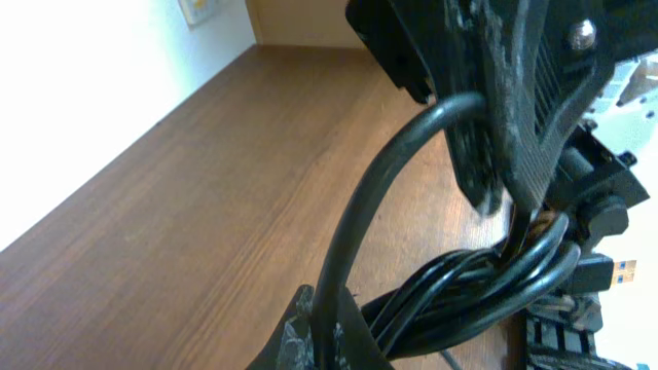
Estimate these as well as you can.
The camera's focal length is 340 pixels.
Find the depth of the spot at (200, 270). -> 45.7cm
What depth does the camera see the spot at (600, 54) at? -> 9.6cm
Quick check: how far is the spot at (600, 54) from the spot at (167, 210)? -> 57.8cm
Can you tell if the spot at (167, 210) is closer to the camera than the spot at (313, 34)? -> yes
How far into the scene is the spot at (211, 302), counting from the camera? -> 42.1cm
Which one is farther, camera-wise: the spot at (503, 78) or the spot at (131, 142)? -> the spot at (131, 142)
